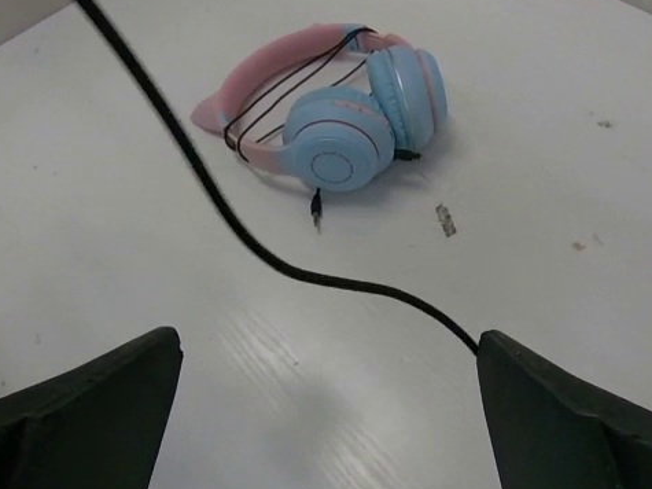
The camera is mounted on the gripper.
Relative to the camera, the surface at (277, 423) sits at a depth of 14.3 inches.
Of the surface at (96, 437) and the surface at (336, 157), the one in front from the camera's view is the surface at (96, 437).
In this image, the depth of the surface at (369, 464) is roughly 13.3 inches.
